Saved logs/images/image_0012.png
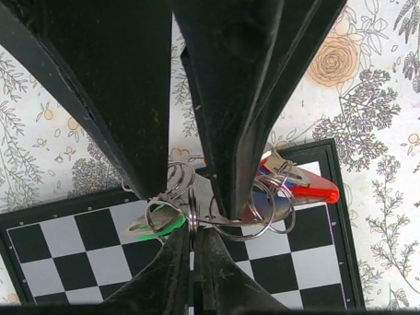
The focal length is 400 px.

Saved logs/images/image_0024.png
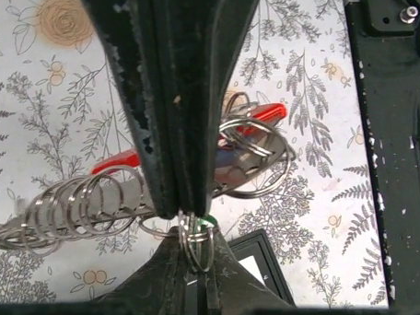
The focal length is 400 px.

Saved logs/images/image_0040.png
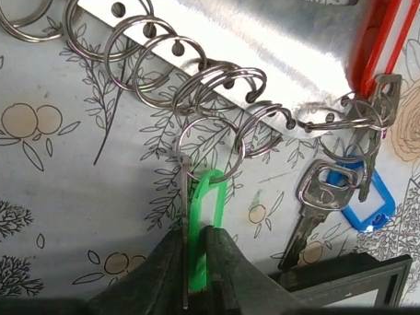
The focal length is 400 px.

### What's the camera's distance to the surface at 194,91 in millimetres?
131

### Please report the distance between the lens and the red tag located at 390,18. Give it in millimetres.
142

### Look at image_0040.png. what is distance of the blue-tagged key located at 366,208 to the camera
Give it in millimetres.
182

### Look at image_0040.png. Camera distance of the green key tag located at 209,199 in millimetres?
146

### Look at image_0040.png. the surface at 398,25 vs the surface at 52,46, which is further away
surface at 398,25

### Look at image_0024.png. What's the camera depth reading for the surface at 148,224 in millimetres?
294

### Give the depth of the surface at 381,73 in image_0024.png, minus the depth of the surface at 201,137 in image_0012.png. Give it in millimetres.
248

